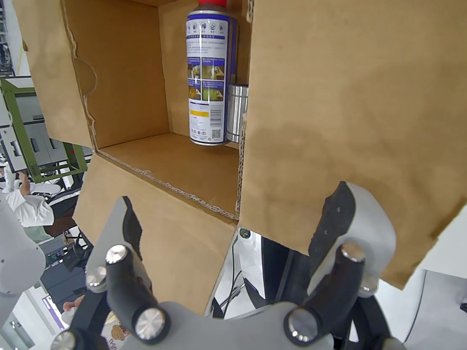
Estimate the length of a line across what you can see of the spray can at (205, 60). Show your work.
Actual size ~ 6.0 cm
Endpoints: (187, 60), (235, 60)
Size in pixels = 235 - 187 = 48 px
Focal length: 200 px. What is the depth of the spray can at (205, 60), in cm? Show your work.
Distance from the camera = focal length * actual size / size in pixels = 200 * 6.0 / 48 = 25.0 cm
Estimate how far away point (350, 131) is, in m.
0.103
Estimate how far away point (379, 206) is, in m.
0.081
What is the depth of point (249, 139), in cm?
13.8
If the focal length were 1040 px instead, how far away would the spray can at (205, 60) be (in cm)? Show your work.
Distance from the camera = focal length * actual size / size in pixels = 1040 * 6.0 / 48 = 130.0 cm
